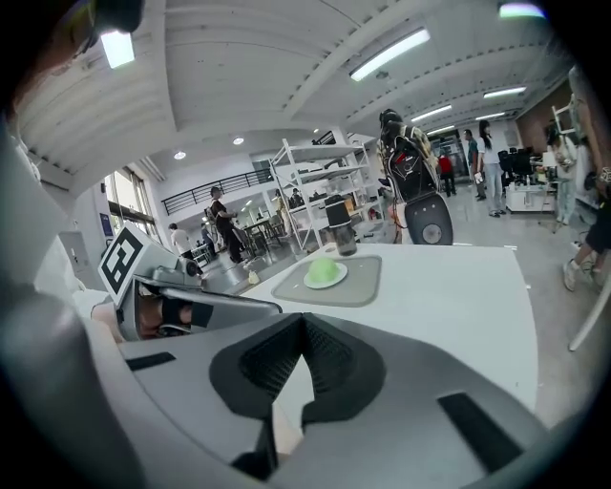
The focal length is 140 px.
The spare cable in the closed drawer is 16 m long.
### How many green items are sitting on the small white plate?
One

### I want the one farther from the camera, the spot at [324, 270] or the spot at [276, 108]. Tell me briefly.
The spot at [276, 108] lies farther out.

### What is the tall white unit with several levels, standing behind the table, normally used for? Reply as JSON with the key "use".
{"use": "storing things"}

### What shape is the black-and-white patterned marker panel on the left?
Square

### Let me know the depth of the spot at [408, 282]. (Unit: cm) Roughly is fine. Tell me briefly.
32 cm from the camera.

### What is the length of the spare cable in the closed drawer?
16 m

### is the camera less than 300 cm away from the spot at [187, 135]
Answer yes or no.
yes

